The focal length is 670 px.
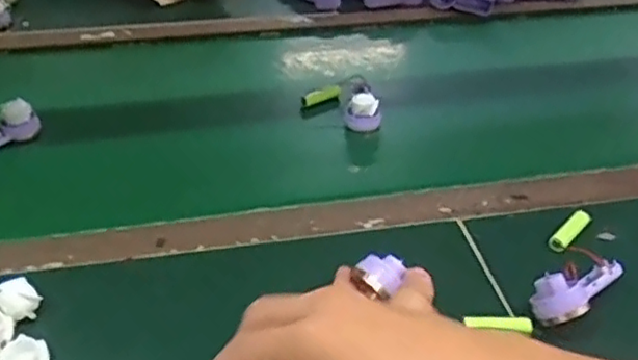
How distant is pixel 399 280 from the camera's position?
45.7 centimetres

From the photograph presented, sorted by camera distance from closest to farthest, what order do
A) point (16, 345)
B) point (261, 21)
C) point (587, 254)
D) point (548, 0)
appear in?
1. point (16, 345)
2. point (587, 254)
3. point (261, 21)
4. point (548, 0)

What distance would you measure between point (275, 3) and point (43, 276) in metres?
0.624

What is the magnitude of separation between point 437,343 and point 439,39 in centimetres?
69.6

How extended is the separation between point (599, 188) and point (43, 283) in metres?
0.512

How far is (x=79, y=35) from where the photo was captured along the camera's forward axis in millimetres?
916

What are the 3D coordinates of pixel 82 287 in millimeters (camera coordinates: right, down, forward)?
(-193, 88, 546)

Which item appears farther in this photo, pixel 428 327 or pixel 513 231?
pixel 513 231

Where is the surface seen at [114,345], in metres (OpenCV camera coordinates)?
(-0.167, 0.136, 0.548)

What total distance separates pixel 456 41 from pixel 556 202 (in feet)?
1.239

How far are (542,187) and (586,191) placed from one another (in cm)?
4.1

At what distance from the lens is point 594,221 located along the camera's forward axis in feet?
1.956

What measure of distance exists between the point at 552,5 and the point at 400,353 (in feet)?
2.877

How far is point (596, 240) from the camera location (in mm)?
587

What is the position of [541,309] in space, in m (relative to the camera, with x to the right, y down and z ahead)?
(0.164, 0.095, 0.493)

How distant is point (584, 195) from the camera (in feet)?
2.097

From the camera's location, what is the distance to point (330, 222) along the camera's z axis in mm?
596

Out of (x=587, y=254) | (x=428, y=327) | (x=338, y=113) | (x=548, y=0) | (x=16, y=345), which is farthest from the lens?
(x=548, y=0)

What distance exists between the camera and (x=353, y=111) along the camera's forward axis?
28.75 inches

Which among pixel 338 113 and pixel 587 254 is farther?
pixel 338 113

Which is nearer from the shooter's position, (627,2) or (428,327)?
(428,327)

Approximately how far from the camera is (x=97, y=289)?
1.800 ft

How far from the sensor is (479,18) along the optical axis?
96.4 centimetres
